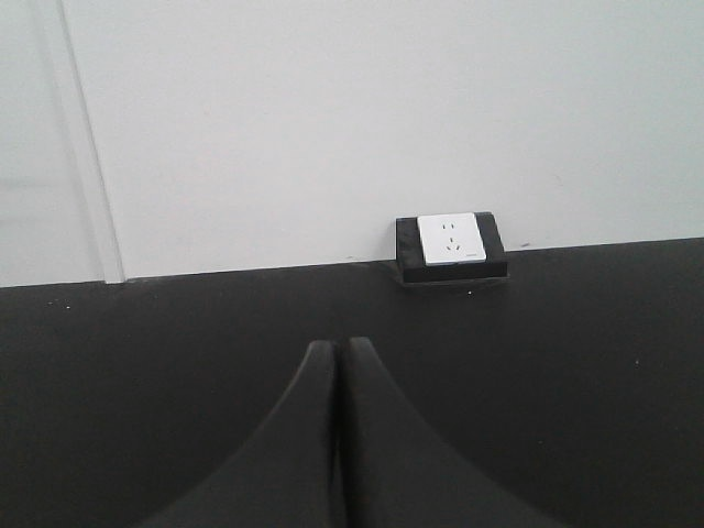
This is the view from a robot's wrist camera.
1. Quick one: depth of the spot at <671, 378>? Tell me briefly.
Somewhere near 20.7in.
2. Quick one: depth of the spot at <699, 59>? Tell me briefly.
Somewhere near 29.6in.
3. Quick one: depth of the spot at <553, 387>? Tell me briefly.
Somewhere near 20.7in.
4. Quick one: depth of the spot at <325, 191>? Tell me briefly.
Somewhere near 31.5in.
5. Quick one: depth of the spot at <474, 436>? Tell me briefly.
Somewhere near 18.5in.
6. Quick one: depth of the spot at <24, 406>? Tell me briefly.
Somewhere near 21.6in.
